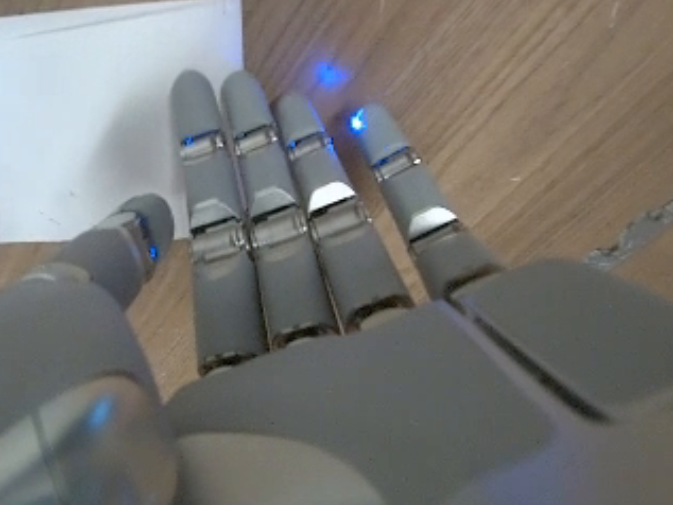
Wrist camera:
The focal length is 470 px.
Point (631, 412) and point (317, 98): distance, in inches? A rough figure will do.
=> 6 inches
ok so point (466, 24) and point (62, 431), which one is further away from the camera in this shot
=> point (466, 24)
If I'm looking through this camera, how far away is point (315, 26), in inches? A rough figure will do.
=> 7 inches
